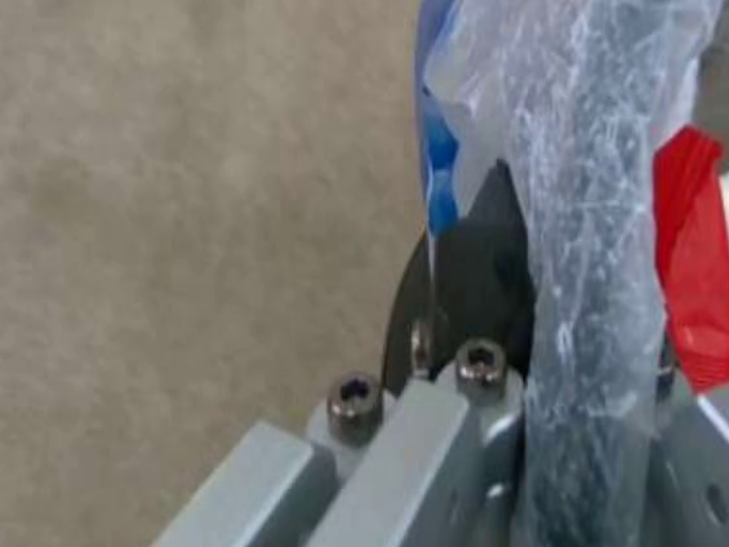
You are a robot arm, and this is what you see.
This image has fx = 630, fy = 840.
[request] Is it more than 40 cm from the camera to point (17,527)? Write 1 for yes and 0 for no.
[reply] 1
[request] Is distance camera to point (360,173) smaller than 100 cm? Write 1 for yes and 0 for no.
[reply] 1
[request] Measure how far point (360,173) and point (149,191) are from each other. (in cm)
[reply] Estimated: 18.0 cm.
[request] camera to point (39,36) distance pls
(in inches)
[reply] That's 25.2 in.
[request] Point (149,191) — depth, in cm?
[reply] Roughly 56.4 cm from the viewpoint.
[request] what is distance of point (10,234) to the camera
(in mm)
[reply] I'd say 570 mm.
